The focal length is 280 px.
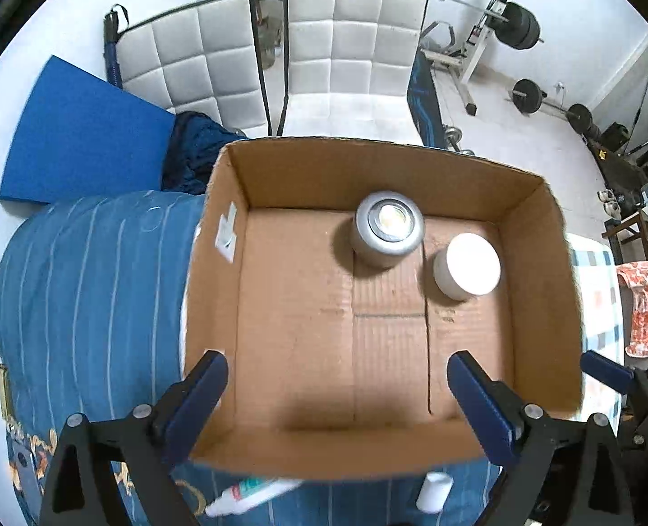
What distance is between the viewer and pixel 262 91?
634mm

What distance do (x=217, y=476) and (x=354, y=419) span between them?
0.543 feet

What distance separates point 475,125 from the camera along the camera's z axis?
1336 mm

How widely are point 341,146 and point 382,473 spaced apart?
0.806ft

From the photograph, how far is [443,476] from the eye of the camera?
215 mm

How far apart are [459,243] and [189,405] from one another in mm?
268

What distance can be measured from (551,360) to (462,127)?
1.528m

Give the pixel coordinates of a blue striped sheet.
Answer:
(86, 282)

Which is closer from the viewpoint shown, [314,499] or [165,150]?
[314,499]

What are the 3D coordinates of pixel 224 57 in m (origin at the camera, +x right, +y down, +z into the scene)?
(-0.249, -0.507, 0.508)

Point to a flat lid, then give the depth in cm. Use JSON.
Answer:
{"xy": [467, 265], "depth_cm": 25.2}

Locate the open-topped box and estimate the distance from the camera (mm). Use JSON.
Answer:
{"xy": [537, 246], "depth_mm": 239}

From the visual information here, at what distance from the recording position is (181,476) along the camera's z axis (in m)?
0.209

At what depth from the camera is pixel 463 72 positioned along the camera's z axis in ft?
4.412

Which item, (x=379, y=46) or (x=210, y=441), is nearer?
(x=210, y=441)

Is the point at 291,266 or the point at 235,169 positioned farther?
the point at 291,266

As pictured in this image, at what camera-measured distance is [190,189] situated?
1.956ft

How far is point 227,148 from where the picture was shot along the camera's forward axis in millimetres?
212

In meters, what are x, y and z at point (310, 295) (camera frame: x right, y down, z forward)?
(-0.014, 0.033, 0.278)

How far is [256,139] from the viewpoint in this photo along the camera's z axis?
0.208 meters

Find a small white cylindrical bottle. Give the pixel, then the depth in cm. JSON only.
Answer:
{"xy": [434, 492], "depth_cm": 20.1}
